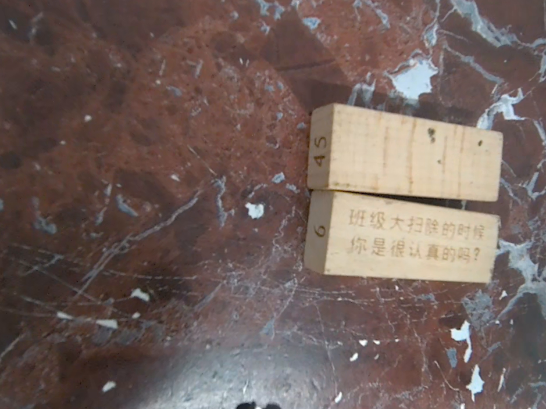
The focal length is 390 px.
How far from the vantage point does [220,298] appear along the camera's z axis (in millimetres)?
124

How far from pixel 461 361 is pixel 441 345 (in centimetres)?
1.5

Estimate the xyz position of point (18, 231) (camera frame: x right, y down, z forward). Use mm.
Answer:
(-67, 7, 101)

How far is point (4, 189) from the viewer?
0.10m

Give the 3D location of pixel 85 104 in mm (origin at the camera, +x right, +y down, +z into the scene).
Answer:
(-51, -25, 105)

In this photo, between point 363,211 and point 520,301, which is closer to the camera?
point 363,211

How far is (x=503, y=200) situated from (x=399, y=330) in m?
0.07

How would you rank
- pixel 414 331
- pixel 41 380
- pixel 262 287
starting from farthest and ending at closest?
pixel 414 331
pixel 262 287
pixel 41 380

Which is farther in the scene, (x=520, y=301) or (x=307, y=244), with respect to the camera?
(x=520, y=301)

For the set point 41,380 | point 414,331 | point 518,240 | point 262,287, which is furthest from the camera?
point 518,240

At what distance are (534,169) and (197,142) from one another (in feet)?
0.51

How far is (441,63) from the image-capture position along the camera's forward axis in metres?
0.16

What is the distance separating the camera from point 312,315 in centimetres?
13.8

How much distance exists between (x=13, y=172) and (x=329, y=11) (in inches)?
4.22

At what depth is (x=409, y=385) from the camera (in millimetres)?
159

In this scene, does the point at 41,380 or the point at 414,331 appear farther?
the point at 414,331

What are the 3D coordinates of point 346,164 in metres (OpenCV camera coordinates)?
(0.023, -0.012, 0.123)

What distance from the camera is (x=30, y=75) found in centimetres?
10.0

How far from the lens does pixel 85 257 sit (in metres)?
0.11

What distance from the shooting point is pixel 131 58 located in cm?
11.0

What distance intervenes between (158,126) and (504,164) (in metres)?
0.15

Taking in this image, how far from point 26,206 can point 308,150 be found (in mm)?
85

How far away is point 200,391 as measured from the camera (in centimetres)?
12.3
